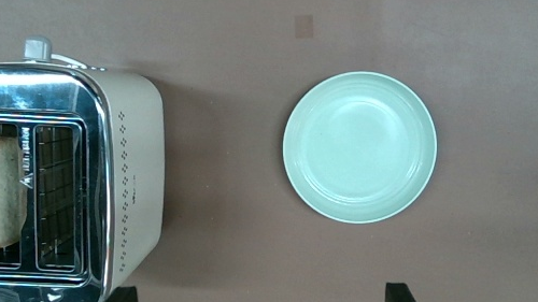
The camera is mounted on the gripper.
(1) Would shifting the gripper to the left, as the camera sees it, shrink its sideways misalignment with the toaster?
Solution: yes
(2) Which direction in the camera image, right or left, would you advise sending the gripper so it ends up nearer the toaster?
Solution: left
